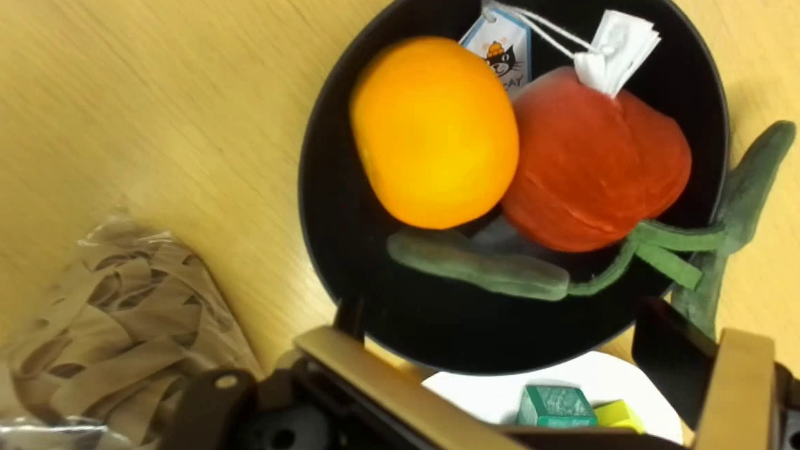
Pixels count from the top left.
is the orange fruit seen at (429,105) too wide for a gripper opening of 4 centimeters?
yep
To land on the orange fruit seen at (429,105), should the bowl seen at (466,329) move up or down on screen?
up
